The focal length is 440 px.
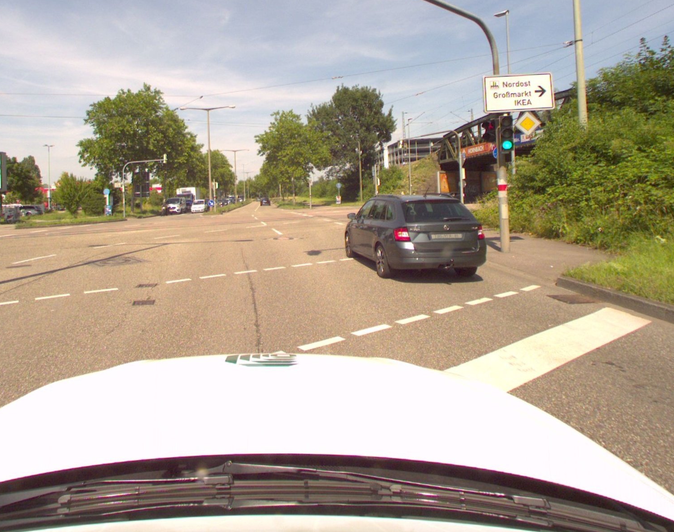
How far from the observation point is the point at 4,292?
21.0ft

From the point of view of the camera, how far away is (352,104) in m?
59.6

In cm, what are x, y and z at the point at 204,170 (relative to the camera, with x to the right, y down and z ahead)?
(-2337, -1621, 7241)

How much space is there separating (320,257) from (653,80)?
15.6 meters

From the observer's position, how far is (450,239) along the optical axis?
741cm

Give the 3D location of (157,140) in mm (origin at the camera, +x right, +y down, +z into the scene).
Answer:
(-18226, -12275, 40447)

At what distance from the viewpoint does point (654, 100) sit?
697 inches

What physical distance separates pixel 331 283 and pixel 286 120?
158ft

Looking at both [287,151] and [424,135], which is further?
[287,151]

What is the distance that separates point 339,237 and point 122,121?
110ft

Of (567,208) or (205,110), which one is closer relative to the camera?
(567,208)

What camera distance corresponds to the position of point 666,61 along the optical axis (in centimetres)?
1829

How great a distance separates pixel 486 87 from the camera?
10312 mm

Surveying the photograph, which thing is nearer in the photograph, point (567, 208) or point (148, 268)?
point (148, 268)

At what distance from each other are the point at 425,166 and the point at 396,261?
54521 millimetres

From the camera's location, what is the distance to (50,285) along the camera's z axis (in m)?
6.93

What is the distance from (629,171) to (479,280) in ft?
22.3

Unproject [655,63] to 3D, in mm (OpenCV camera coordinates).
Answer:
(12407, -8070, 18930)

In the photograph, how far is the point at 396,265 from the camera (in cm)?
742

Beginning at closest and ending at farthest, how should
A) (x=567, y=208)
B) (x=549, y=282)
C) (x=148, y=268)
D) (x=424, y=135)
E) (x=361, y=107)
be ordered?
1. (x=549, y=282)
2. (x=148, y=268)
3. (x=567, y=208)
4. (x=424, y=135)
5. (x=361, y=107)

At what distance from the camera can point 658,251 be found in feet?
28.0

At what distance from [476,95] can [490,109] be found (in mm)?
2404

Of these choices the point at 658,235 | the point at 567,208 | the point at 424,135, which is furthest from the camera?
the point at 424,135
